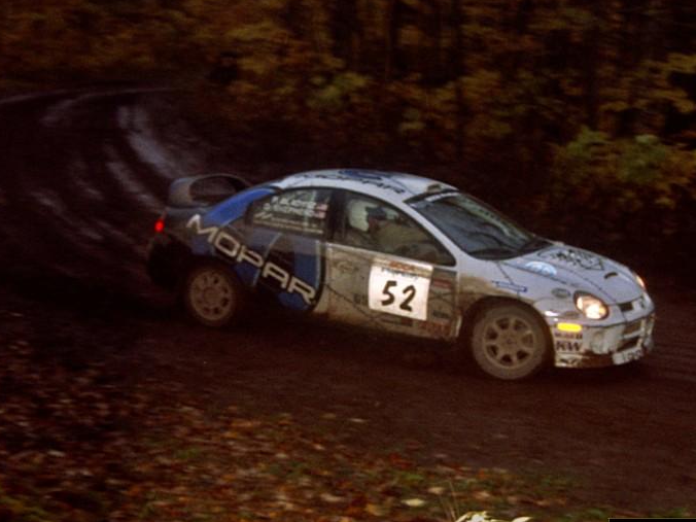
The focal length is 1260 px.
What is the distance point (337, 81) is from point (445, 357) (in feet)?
35.8

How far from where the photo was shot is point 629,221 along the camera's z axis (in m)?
16.5

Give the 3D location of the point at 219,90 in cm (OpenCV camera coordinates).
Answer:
(-273, -363, 2692)

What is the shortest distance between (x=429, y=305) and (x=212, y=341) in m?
2.33

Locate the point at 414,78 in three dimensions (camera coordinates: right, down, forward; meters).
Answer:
(1.09, -2.98, 20.66)

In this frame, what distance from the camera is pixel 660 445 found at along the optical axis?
951cm

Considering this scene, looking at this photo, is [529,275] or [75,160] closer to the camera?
[529,275]

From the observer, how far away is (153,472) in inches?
341

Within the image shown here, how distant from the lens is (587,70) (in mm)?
18209

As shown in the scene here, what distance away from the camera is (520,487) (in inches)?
335

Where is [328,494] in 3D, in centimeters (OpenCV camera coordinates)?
(-13, 154, 829)

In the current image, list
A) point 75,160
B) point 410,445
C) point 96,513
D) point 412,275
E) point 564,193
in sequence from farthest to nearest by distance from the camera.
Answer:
1. point 75,160
2. point 564,193
3. point 412,275
4. point 410,445
5. point 96,513

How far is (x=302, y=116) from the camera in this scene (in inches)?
917

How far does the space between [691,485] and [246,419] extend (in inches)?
136

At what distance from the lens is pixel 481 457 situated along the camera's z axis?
918 centimetres

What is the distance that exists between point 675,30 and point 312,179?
7.89 metres

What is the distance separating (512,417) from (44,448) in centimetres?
367

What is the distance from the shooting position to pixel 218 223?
12409mm

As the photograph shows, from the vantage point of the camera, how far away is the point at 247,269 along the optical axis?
12.2 m

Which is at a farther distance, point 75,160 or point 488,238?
point 75,160

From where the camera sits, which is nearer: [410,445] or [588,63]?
[410,445]

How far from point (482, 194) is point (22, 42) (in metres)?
23.7

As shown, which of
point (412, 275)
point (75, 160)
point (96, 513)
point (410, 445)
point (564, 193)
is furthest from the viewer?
point (75, 160)
